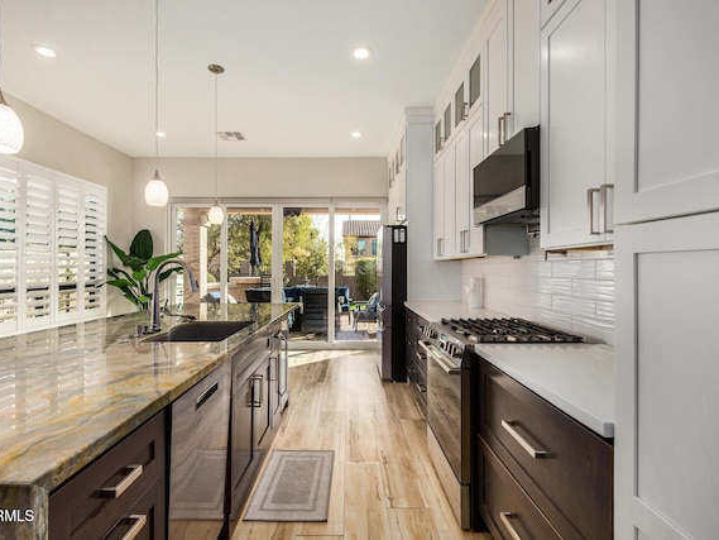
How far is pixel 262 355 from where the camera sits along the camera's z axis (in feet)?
7.57

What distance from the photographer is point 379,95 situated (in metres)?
3.87

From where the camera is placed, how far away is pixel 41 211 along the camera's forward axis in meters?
4.25

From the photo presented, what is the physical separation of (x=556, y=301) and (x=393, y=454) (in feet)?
4.47

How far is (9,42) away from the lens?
114 inches

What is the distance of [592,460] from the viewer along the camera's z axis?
100 centimetres

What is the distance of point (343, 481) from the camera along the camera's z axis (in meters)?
2.31

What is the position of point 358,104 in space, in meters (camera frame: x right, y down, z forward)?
(-0.01, -1.62, 4.06)

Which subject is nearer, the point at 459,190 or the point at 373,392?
the point at 459,190

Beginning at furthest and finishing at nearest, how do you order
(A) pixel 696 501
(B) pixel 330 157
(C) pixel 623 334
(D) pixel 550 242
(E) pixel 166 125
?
(B) pixel 330 157 → (E) pixel 166 125 → (D) pixel 550 242 → (C) pixel 623 334 → (A) pixel 696 501

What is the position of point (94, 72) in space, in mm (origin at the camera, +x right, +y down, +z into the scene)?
(-2199, -1632, 3373)

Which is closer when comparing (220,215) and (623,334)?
(623,334)

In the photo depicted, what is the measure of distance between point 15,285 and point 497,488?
4.59m

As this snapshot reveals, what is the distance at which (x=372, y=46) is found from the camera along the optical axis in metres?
3.03

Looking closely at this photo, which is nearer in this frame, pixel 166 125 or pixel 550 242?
pixel 550 242

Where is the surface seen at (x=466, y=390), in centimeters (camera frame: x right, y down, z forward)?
(47, 53, 184)

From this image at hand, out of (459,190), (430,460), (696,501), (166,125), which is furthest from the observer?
(166,125)

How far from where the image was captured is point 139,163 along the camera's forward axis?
5921 millimetres

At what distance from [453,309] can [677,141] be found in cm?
282

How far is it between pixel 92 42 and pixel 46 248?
2.46m

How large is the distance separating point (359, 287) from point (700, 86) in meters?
5.28

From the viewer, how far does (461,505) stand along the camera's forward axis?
188 cm

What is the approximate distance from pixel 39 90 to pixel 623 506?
4.97 metres
